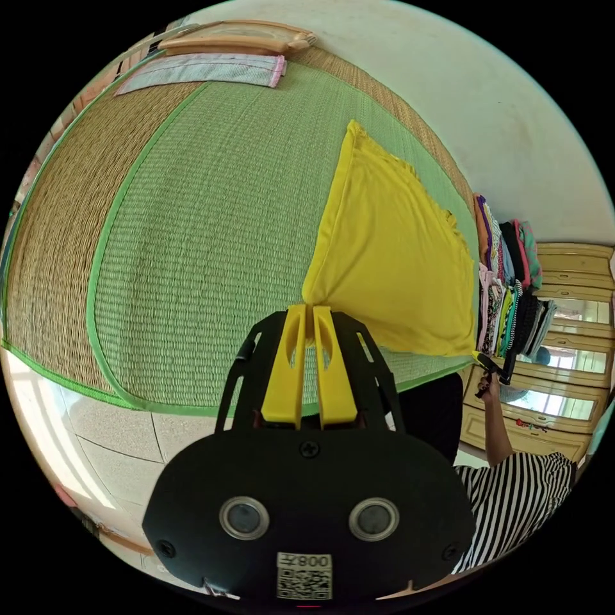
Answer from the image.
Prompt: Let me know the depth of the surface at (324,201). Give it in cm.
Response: It's 23.0 cm away.

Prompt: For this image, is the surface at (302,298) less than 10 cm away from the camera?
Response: No

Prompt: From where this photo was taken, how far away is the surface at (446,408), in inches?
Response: It's about 17.7 in away.

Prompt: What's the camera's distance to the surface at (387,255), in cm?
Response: Around 28.4 cm.

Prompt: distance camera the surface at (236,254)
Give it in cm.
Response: 18.2 cm from the camera.

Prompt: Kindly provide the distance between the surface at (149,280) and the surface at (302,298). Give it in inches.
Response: About 6.9 in apart.

